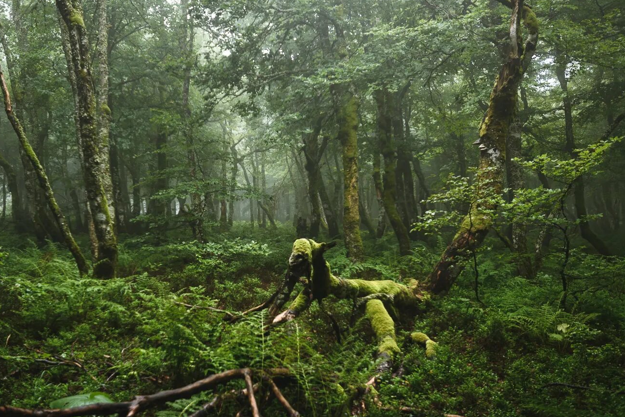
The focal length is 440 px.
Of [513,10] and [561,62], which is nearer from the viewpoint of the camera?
[513,10]

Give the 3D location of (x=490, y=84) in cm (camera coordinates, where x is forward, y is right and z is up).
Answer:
(1538, 539, 395)

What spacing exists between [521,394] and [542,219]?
3.48m

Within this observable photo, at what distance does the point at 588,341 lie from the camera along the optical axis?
7289 millimetres

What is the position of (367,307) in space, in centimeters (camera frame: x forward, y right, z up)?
(690, 72, -153)

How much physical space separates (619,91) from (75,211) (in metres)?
23.7

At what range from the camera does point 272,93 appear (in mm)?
17813

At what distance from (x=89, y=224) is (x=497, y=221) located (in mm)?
8142

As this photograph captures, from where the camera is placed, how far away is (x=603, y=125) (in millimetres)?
25901

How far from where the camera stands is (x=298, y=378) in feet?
14.2

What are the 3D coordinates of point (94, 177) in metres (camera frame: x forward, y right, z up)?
(7.96, -4.30, 0.59)

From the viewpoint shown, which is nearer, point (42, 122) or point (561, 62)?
point (561, 62)

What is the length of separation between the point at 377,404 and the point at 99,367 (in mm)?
3203

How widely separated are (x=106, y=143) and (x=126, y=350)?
5928mm

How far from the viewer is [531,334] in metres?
7.04

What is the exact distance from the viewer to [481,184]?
324 inches

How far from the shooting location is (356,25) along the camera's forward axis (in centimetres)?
1649

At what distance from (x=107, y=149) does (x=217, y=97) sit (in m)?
7.38

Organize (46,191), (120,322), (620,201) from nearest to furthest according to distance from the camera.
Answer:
(120,322) → (46,191) → (620,201)

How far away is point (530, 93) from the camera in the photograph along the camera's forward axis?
1982 cm

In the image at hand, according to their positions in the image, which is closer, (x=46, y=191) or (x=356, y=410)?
(x=356, y=410)

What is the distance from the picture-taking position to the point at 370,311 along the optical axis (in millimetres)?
6766

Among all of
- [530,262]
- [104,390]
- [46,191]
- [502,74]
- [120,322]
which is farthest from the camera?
[530,262]
